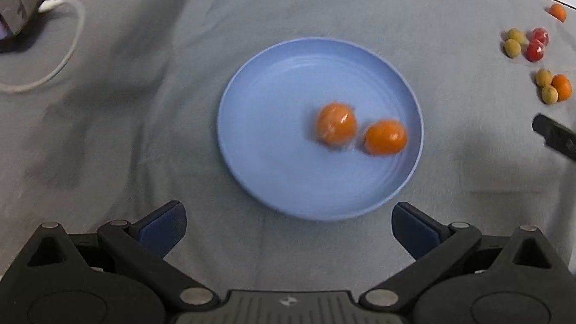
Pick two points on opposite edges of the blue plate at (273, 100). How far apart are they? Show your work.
Actual size ~ 19.8 cm
Edge pixels: (217, 129), (422, 129)
Apparent size = 422 - 217 = 205 px
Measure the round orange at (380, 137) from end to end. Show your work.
Actual size ~ 4.1 cm
Edge pixels: (364, 137), (407, 137)
Apparent size = 407 - 364 = 43 px
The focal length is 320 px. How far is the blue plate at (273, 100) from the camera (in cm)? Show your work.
Depth = focal length * actual size / apparent size = 320 * 19.8 / 205 = 30.9 cm
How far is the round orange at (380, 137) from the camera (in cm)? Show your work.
Depth = focal length * actual size / apparent size = 320 * 4.1 / 43 = 30.5 cm
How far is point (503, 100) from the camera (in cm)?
33.1
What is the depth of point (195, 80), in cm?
34.2
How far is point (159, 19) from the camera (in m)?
0.310
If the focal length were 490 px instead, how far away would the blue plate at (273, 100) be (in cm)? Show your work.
Depth = focal length * actual size / apparent size = 490 * 19.8 / 205 = 47.3 cm
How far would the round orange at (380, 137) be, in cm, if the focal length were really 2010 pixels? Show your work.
Depth = focal length * actual size / apparent size = 2010 * 4.1 / 43 = 191.7 cm
